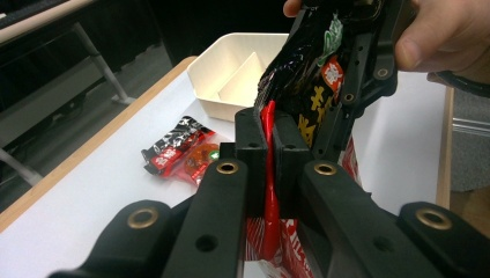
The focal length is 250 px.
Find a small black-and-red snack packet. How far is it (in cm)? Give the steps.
Location: (190, 134)
Endpoints: (147, 170), (199, 123)
Apparent size = √((199 − 147)² + (170 − 123)²) = 70 px
Actual size ≈ 11.4 cm
Distance from the camera = focal length × actual size / apparent size = 250 × 11.4 / 70 = 40.7 cm
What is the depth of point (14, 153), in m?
1.681
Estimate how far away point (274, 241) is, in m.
0.089
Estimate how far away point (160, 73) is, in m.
2.090
